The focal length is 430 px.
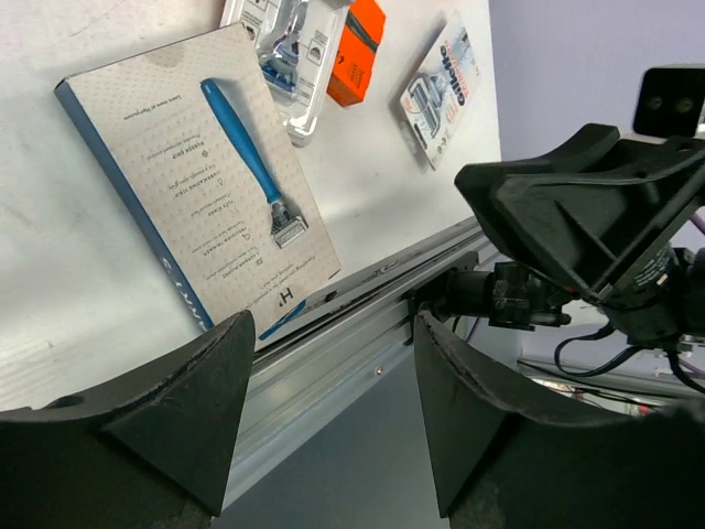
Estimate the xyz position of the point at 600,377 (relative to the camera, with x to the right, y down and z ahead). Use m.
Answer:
(0.455, 0.196, 0.778)

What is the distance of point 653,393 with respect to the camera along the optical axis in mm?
728

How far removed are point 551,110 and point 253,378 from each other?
0.671 m

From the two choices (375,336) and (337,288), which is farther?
(375,336)

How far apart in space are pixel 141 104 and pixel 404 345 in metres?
0.392

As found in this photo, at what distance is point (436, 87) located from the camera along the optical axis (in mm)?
527

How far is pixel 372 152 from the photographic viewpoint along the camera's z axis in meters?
0.464

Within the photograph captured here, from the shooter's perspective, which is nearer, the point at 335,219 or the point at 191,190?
the point at 191,190

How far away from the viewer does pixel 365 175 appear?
45.5 cm

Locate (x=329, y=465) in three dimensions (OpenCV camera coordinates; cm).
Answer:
(-2.0, 19.6, 43.2)

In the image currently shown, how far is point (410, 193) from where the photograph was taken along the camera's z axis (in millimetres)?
524

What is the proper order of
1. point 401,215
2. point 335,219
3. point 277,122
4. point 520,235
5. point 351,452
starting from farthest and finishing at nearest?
1. point 401,215
2. point 351,452
3. point 335,219
4. point 277,122
5. point 520,235

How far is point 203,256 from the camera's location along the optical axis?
0.275m

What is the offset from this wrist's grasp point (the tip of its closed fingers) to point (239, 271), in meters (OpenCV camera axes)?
(-0.070, -0.016, 0.146)

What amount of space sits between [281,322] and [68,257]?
0.155m

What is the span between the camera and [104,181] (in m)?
0.259

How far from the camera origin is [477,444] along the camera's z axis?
0.077m

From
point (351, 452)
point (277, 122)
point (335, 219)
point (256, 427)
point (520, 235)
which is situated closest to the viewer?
point (520, 235)

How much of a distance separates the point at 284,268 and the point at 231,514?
0.201m

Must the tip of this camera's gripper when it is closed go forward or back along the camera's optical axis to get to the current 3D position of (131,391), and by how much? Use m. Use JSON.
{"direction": "back", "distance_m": 0.070}

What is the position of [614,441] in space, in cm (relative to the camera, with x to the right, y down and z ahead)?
(2.6, 1.7, 4.2)

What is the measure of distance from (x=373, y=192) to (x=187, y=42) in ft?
0.826

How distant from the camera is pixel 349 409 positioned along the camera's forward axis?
452 millimetres

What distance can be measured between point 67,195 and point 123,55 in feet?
0.311

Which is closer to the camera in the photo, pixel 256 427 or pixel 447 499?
pixel 447 499

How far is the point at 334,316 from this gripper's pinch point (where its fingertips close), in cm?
28.5

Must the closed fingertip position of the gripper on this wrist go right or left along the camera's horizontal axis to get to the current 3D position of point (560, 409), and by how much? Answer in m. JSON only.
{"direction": "right", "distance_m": 0.038}
